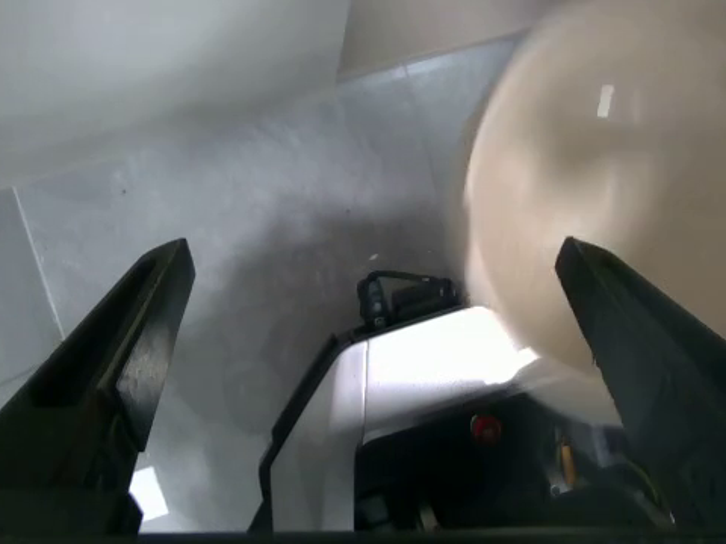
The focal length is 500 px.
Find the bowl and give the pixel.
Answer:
(629, 197)

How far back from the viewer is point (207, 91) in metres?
0.45

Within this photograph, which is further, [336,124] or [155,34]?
[336,124]

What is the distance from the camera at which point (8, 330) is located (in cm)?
55.2

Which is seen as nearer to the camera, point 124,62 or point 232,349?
point 124,62

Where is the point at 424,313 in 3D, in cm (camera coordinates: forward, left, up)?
(48.7, -5.9, -4.1)

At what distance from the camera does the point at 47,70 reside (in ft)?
1.03

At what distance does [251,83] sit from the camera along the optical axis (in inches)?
18.28

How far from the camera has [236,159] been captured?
2.236ft

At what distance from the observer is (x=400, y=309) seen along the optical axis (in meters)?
0.50

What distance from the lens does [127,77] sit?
363mm

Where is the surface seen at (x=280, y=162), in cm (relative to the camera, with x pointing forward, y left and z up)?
(69.0, 11.7, 15.5)

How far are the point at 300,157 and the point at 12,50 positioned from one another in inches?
17.09

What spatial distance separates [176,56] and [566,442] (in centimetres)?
52.0

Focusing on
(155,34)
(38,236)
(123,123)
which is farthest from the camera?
(38,236)

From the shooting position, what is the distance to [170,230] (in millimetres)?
672

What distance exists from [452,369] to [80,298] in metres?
0.52

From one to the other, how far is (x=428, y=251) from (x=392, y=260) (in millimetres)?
55
